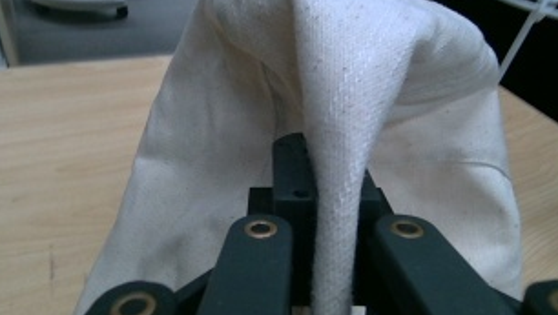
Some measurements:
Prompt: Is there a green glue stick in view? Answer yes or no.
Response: no

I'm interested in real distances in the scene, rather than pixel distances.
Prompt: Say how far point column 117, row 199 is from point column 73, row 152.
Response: approximately 2.9 in

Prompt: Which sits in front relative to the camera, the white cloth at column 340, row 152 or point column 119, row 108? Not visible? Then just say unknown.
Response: the white cloth at column 340, row 152

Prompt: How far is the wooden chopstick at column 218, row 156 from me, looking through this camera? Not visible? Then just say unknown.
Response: unknown

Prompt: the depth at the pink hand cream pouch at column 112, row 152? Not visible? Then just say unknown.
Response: unknown

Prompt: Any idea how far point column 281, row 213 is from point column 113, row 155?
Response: approximately 12.5 in

